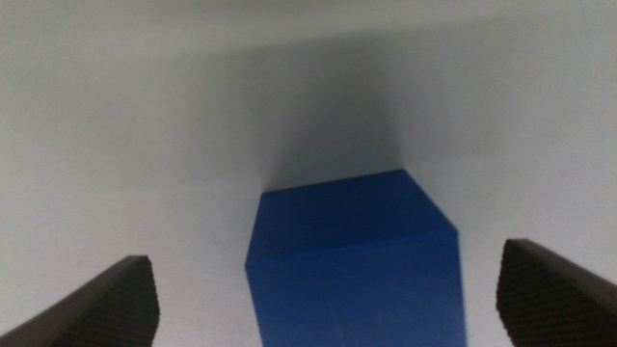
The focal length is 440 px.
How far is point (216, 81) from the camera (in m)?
0.140
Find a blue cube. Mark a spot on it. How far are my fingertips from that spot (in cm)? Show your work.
Where the fingertips would meet: pixel (327, 280), depth ~ 11.9 cm
Blue cube: pixel (354, 268), depth ~ 9.8 cm
Forward = object depth - fingertip depth = 9.8 - 11.9 = -2.1 cm
Right of the fingertips ~ 0.6 cm
Down from the fingertips ~ -0.8 cm
Total distance = sqrt(forward**2 + right**2 + down**2) = sqrt((-2.1)**2 + 0.6**2 + (-0.8)**2) = 2.3 cm
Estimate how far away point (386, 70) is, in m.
0.140
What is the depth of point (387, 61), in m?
0.140
